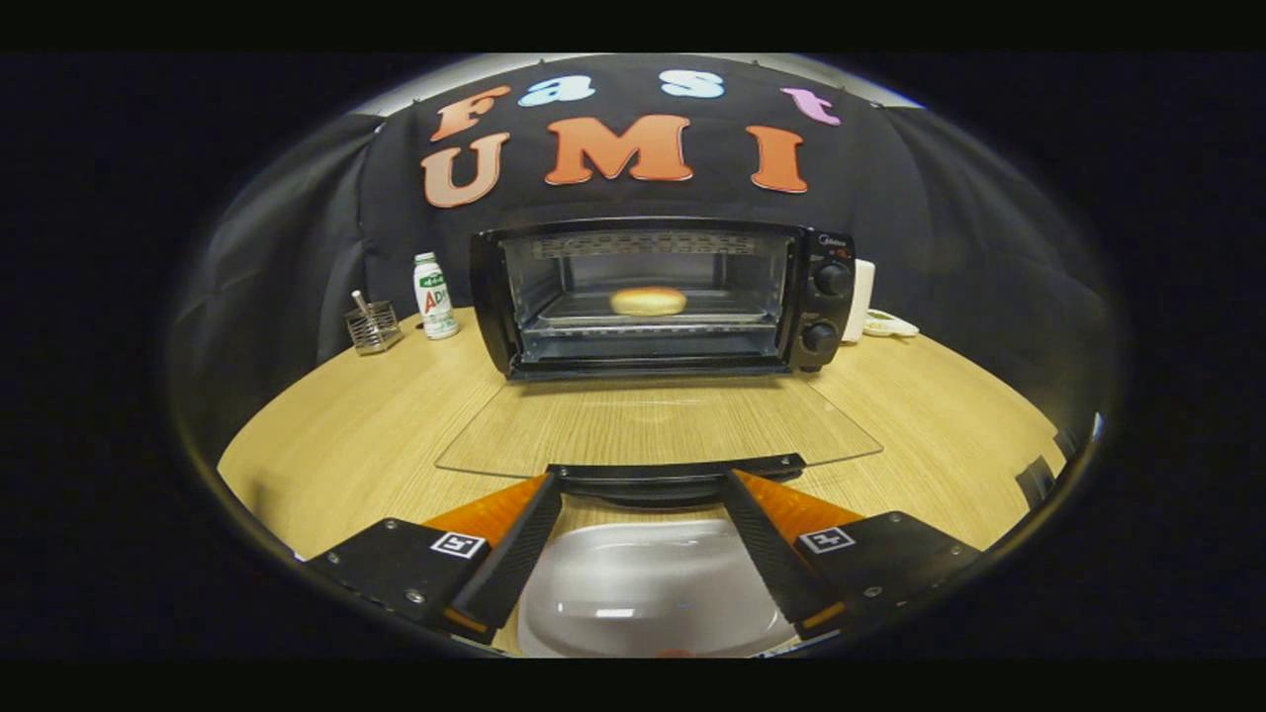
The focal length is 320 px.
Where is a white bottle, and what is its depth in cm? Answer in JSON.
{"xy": [428, 278], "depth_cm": 47.1}
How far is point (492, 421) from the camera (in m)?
0.274
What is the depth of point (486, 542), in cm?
7.7
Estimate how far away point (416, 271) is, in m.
0.459
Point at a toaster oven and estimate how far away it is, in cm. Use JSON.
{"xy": [758, 273], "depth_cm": 33.7}
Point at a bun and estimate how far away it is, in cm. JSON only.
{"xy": [644, 300], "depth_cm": 30.7}
